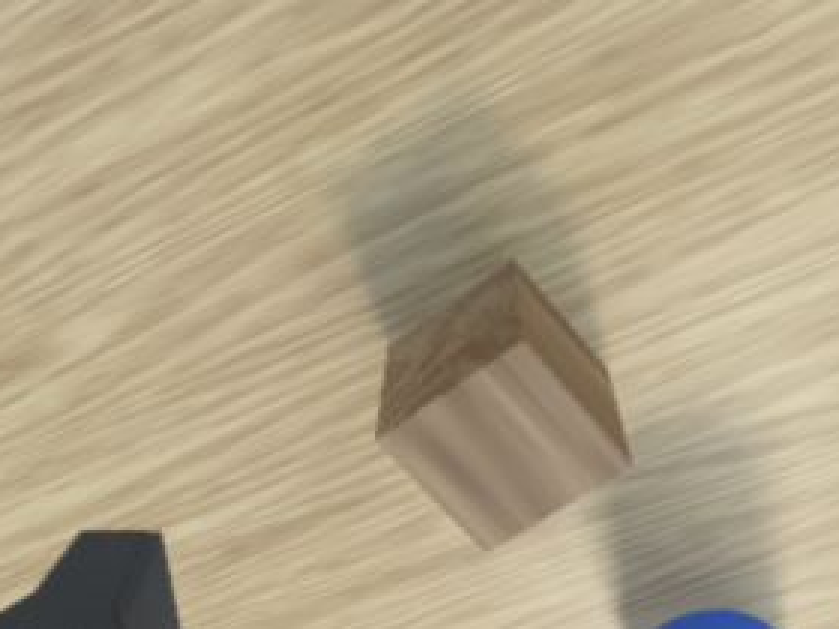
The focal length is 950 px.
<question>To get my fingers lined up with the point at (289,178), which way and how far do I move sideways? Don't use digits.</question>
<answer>Left: two inches.</answer>
